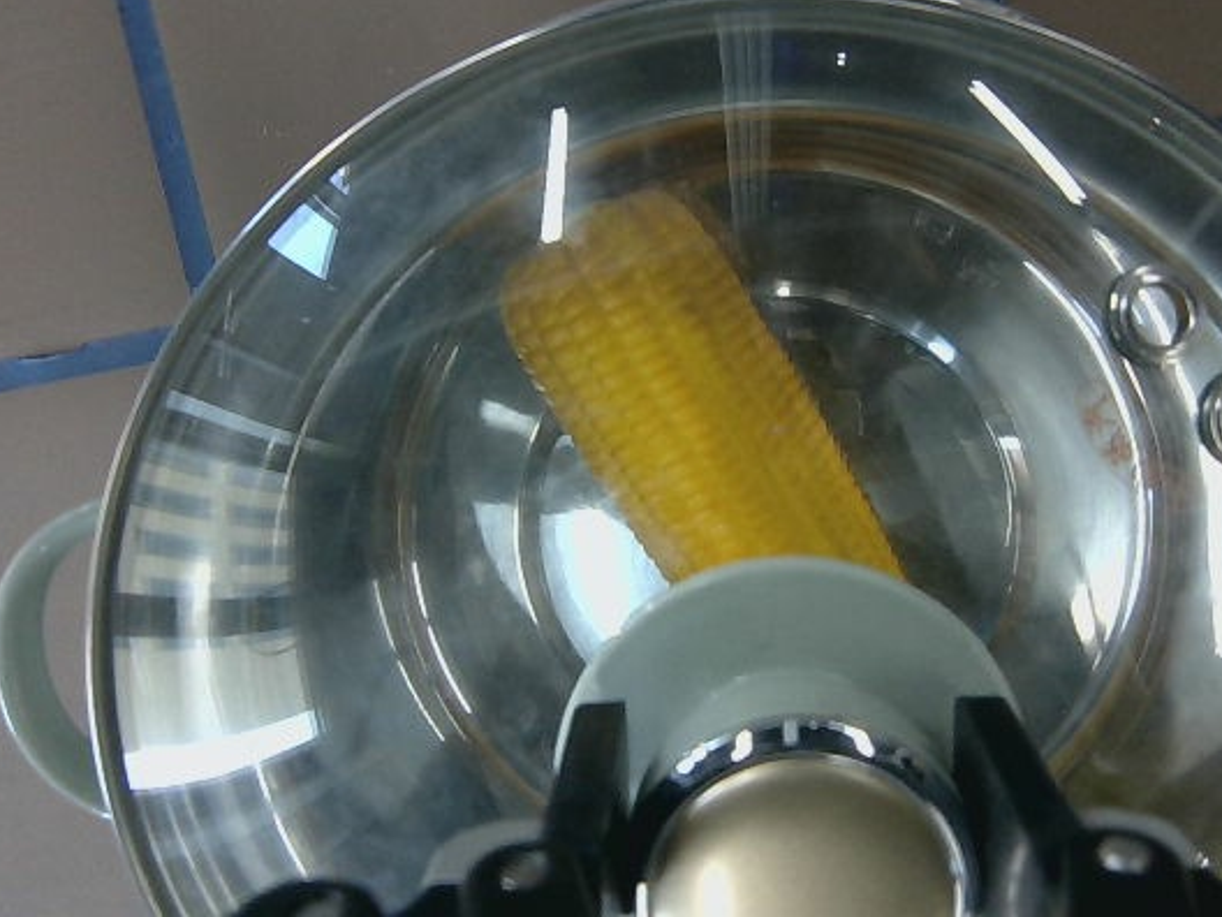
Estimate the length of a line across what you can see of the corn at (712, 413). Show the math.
Real span ≈ 5.0 cm
Edge pixels: (601, 481), (791, 365)
Span in the image = √((791 − 601)² + (481 − 365)²) = 223 px
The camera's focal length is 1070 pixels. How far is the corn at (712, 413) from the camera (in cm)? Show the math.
Distance from the camera = focal length × real span / span in the image = 1070 × 5.0 / 223 = 24.0 cm
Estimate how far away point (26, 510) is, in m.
0.336
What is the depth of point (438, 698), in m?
0.263
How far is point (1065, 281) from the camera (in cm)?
24.3
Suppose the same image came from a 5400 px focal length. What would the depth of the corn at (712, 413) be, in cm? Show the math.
Distance from the camera = focal length × real span / span in the image = 5400 × 5.0 / 223 = 121.1 cm
